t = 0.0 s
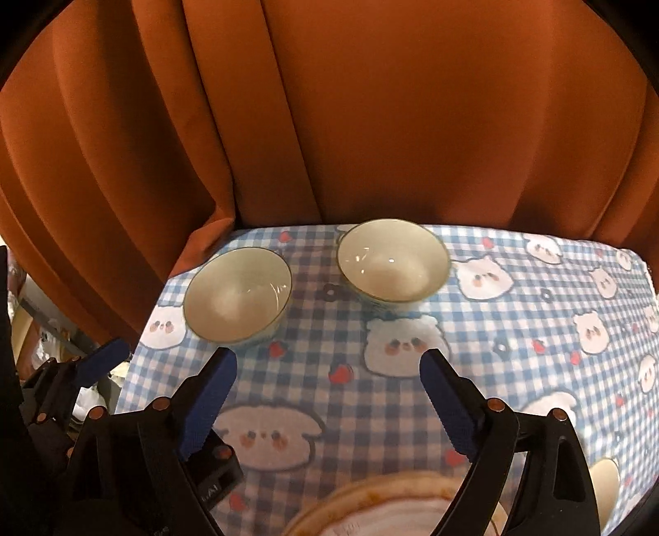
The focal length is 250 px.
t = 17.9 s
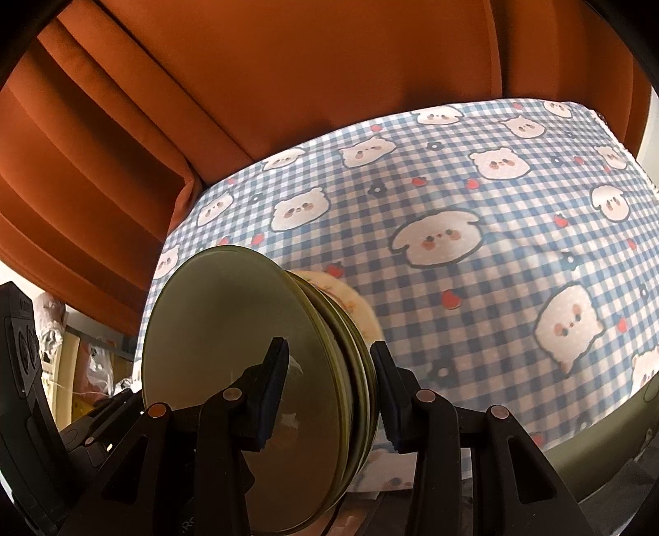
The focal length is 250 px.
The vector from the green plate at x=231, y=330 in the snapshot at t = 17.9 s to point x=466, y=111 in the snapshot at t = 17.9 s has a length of 556mm.
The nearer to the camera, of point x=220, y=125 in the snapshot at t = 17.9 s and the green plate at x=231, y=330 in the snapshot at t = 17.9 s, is the green plate at x=231, y=330 in the snapshot at t = 17.9 s.
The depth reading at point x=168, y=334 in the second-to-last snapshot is 305mm.
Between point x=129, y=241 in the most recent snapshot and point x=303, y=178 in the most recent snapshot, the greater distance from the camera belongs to point x=129, y=241 in the most recent snapshot.
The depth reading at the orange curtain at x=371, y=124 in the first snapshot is 267mm.
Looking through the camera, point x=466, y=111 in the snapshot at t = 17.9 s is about 372mm away.
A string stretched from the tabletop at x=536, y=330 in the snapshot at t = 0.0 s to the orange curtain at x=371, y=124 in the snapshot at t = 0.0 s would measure 347mm.
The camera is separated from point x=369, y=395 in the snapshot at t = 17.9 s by 86mm.
